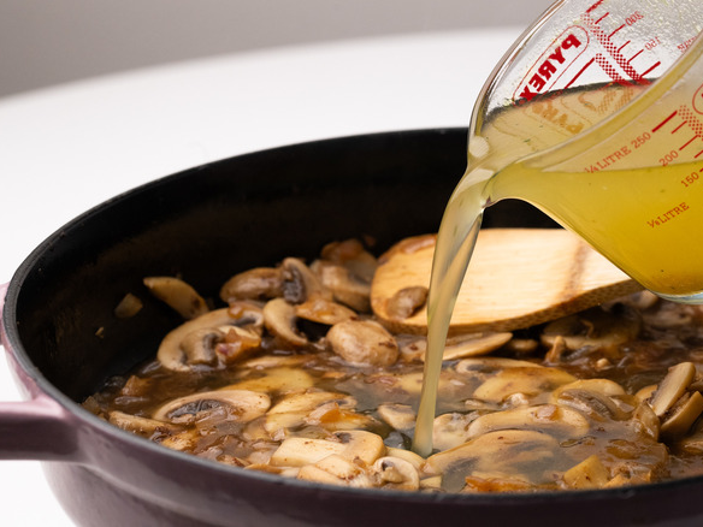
how long the sliced mushroom located at (x=495, y=453) is?
about 41 mm
how long the mushroom cap located at (x=213, y=400) is?
about 40 mm
Tell me the distance from the camera to the sliced mushroom located at (x=495, y=453).
about 500 mm
Please compute the straight-line distance between the sliced mushroom located at (x=495, y=453) and the mushroom cap located at (x=213, y=400).
about 115 mm
